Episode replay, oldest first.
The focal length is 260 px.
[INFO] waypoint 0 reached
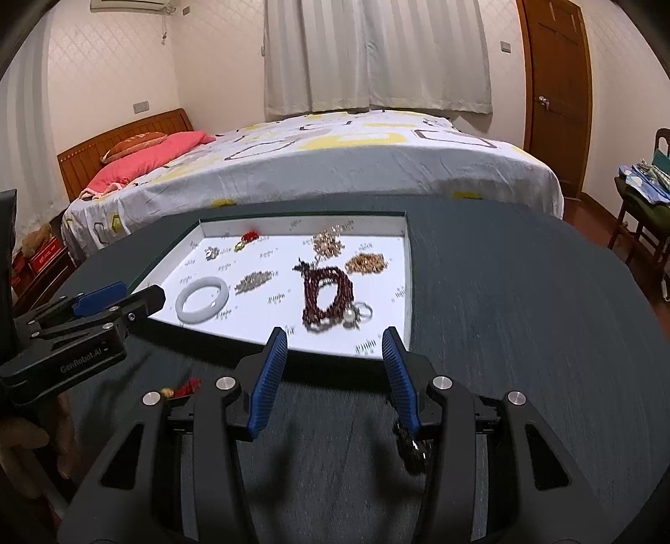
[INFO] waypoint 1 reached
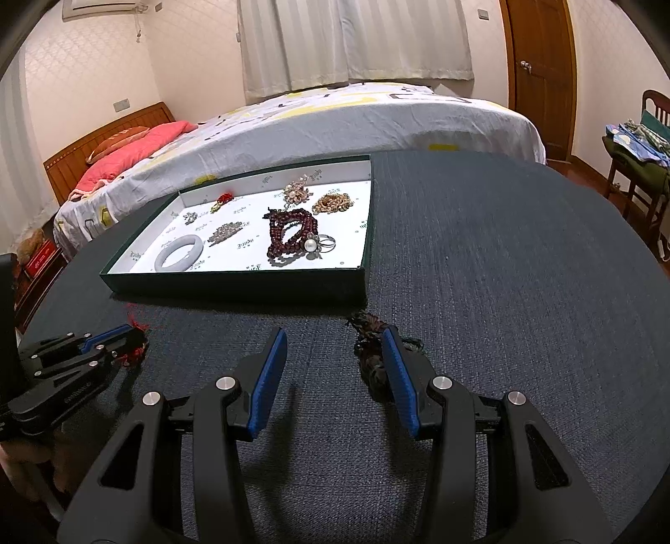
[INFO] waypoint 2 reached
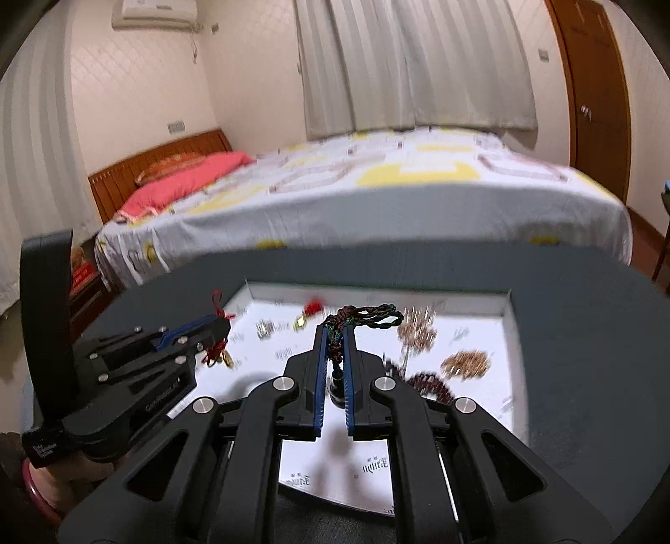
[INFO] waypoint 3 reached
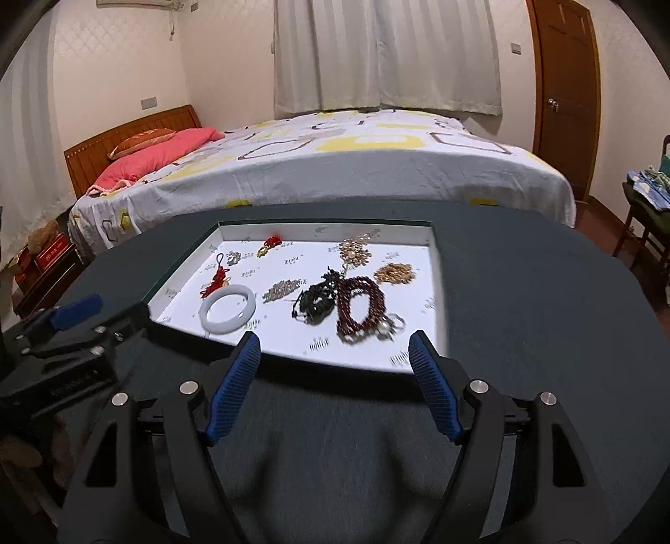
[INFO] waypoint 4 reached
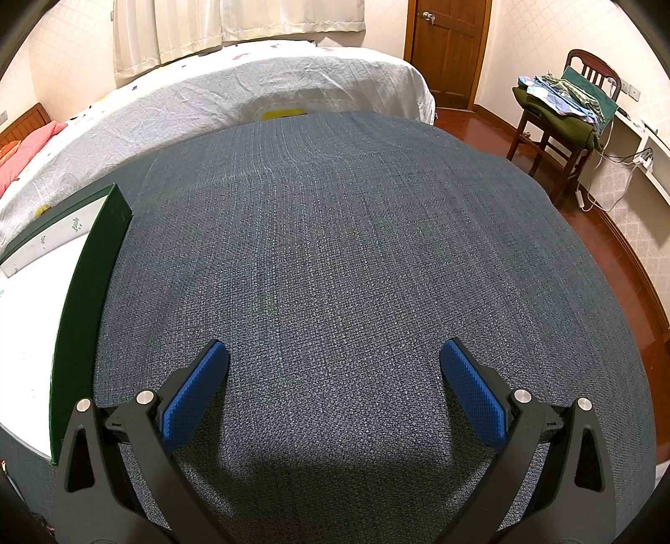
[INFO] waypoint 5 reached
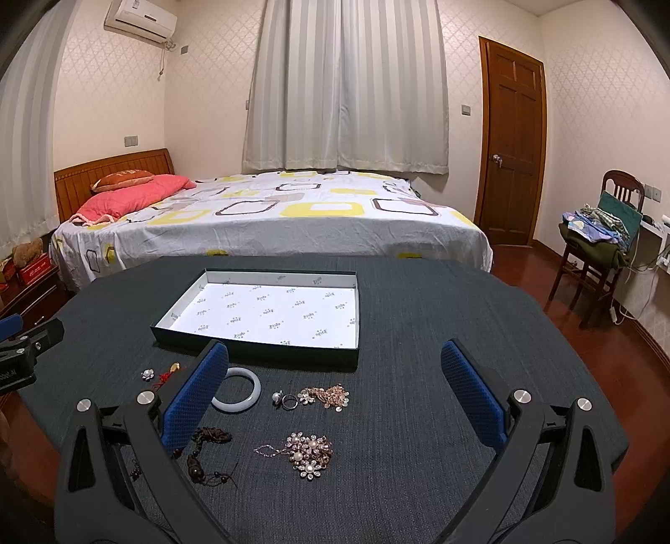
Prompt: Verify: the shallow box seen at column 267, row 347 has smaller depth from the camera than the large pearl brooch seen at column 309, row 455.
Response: nope

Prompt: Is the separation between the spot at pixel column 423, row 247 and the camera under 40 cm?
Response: nope

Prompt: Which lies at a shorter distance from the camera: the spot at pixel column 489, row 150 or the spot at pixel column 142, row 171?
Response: the spot at pixel column 142, row 171

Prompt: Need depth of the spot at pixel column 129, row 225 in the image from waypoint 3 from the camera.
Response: approximately 70.5 cm

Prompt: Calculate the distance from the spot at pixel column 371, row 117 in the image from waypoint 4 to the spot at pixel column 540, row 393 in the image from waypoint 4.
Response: approximately 35.0 cm

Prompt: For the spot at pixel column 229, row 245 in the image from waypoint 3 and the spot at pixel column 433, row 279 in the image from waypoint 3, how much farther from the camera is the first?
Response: approximately 12.0 cm

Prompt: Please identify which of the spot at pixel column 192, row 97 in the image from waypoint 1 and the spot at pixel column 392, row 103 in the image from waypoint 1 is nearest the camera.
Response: the spot at pixel column 392, row 103 in the image from waypoint 1

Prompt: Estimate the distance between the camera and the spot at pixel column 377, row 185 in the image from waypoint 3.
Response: approximately 51.2 cm

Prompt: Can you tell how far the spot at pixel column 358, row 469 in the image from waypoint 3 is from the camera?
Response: approximately 13.5 cm

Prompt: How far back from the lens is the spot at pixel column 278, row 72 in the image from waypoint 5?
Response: approximately 157.6 cm

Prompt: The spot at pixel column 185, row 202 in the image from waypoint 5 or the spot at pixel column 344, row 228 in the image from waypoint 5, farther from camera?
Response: the spot at pixel column 185, row 202 in the image from waypoint 5

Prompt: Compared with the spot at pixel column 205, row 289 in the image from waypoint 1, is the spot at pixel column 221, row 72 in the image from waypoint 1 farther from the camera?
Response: yep

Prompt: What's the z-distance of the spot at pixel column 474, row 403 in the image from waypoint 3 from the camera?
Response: approximately 6.7 cm

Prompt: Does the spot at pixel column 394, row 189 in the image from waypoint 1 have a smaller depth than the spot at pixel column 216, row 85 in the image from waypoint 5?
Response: yep

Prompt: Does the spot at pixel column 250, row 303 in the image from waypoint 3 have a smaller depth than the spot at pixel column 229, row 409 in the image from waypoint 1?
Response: nope

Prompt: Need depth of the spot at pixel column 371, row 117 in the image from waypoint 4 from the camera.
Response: approximately 30.3 cm

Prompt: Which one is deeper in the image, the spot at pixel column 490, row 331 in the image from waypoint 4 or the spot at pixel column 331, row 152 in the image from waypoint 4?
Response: the spot at pixel column 331, row 152 in the image from waypoint 4

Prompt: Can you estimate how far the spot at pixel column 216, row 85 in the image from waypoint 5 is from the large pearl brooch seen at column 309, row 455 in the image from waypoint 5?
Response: approximately 251.6 cm

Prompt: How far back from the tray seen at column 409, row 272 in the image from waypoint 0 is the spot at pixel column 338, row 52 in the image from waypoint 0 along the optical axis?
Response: approximately 106.6 cm

